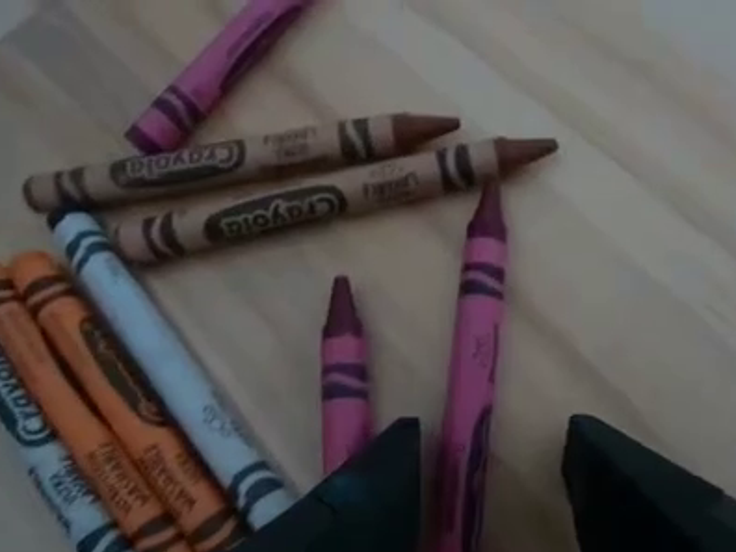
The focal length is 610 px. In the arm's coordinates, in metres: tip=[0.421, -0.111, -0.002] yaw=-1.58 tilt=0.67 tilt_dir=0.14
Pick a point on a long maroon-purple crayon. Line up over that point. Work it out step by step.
Long maroon-purple crayon: pixel (471, 402)
Where the gripper would land: (498, 439)
Offset right in the picture: about -0.005 m
Offset up in the picture: about 0.006 m
Picture right, in the arm's axes = (cos(yaw), sin(yaw)) = (cos(-1.58), sin(-1.58)) = (-0.009, -1.000)
Picture up, in the arm's axes = (-sin(yaw), cos(yaw)) = (1.000, -0.009)
Move = offset right * picture right + offset up * picture up = -0.005 * (-0.009, -1.000) + 0.006 * (1.000, -0.009) = (0.006, 0.005) m
Target = tip + move = (0.421, -0.111) + (0.006, 0.005) = (0.427, -0.106) m
Distance to move = sqrt(0.006^2 + 0.005^2) = 0.008 m
Lined up already (within 0.02 m)? 0.008 < 0.02, so yes
